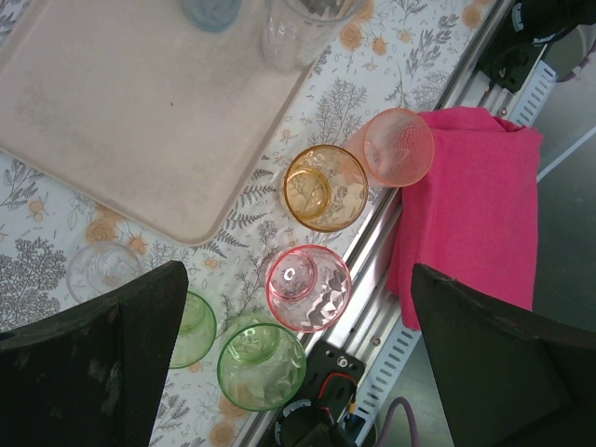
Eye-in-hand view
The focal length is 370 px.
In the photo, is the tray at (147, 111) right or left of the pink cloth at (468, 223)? Left.
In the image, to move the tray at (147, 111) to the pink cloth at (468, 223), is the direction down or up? Down.
